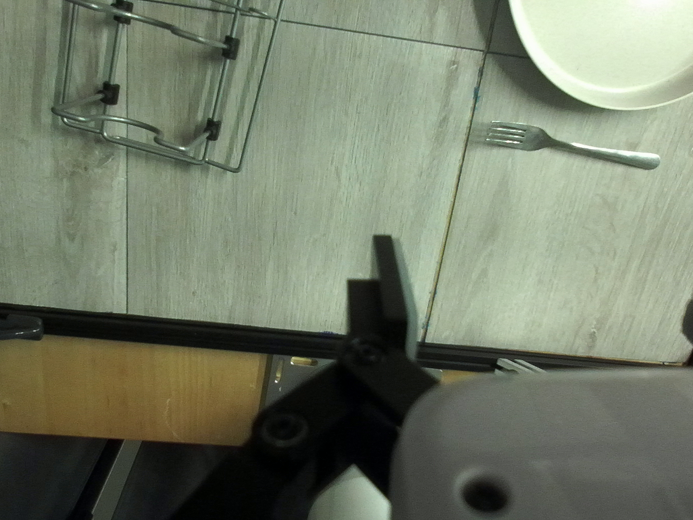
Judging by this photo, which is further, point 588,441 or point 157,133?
point 157,133

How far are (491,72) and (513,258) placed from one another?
7.22 inches

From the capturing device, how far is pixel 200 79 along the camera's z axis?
1.477 feet

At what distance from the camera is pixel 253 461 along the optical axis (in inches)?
3.62

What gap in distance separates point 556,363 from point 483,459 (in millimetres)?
554

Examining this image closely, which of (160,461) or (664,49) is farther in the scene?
(160,461)

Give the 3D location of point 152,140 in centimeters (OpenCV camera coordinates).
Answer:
(-17.5, -10.8, 46.6)

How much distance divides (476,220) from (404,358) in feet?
1.417

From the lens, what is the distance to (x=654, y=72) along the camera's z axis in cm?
47.0

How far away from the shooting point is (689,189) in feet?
1.707

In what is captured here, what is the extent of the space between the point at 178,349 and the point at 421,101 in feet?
1.143

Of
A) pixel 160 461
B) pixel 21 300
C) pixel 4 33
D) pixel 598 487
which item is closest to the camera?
pixel 598 487

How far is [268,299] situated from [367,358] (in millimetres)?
435

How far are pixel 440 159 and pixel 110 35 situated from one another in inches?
12.12

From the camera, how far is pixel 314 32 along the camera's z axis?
0.444m

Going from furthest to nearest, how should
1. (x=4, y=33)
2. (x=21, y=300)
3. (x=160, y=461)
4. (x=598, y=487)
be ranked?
1. (x=160, y=461)
2. (x=21, y=300)
3. (x=4, y=33)
4. (x=598, y=487)

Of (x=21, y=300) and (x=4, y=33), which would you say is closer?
(x=4, y=33)

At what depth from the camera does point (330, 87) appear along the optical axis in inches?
18.17

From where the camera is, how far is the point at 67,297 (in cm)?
51.2

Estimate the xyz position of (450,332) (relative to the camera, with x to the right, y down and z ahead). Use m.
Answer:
(0.111, 0.078, 0.559)

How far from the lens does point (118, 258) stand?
0.502 m

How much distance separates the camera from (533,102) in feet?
1.571

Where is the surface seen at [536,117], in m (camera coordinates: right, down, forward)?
(0.176, -0.132, 0.484)
